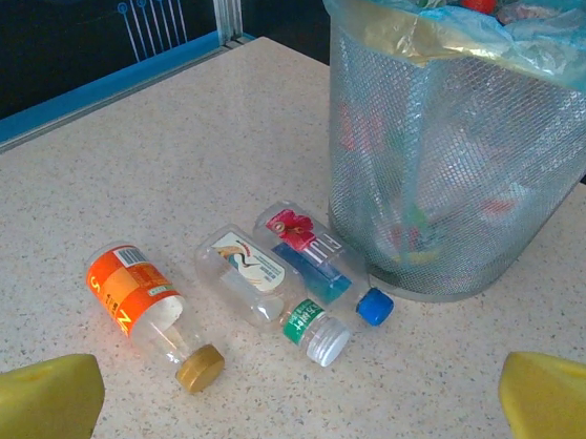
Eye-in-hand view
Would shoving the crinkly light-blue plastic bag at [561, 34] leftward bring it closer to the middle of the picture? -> Yes
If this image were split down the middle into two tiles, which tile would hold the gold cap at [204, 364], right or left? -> Left
